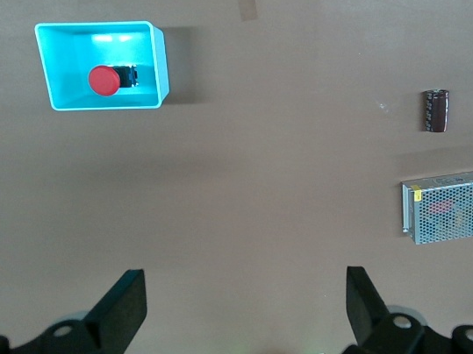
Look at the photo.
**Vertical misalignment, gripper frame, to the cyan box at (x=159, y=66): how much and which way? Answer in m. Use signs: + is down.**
-0.143

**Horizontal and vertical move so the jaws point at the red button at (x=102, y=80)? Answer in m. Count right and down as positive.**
-0.196, -0.123

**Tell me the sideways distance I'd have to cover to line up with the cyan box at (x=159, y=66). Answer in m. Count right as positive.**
-0.133

